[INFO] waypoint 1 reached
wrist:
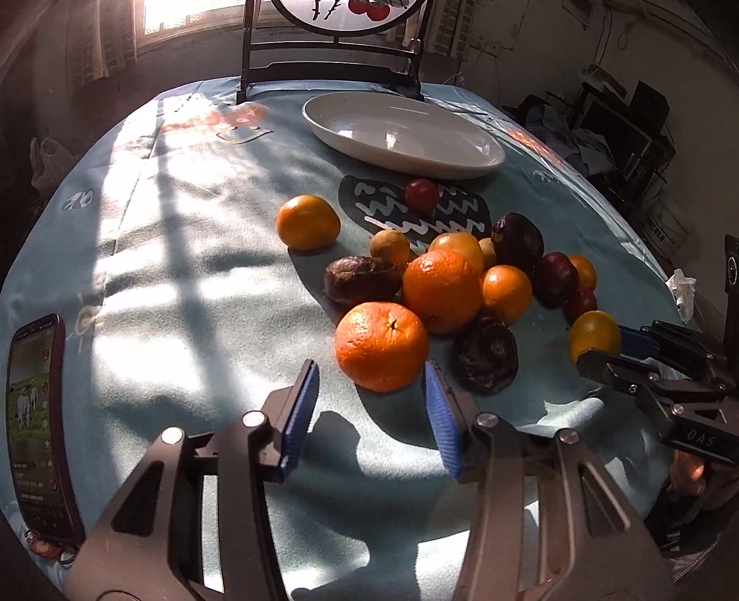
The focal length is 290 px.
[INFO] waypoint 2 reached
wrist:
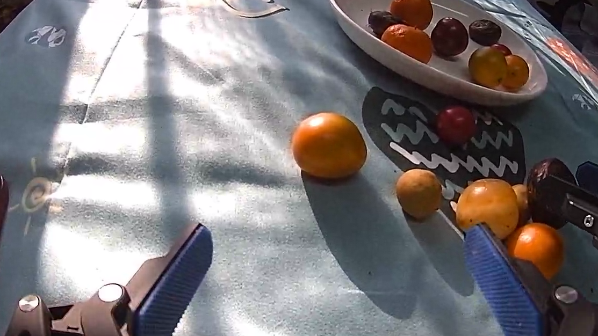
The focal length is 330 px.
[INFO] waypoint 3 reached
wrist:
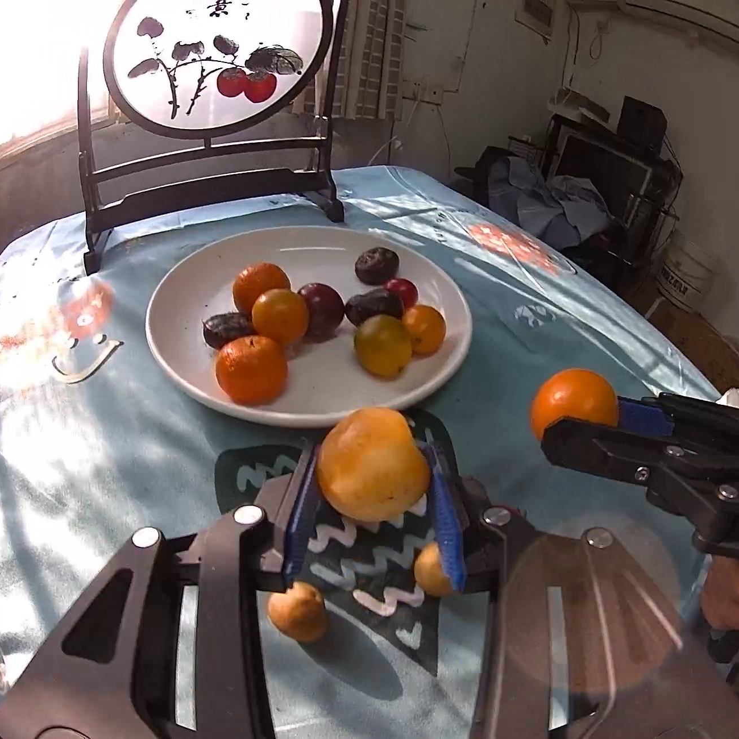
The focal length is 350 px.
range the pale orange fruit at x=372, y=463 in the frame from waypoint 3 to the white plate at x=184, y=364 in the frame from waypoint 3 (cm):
17
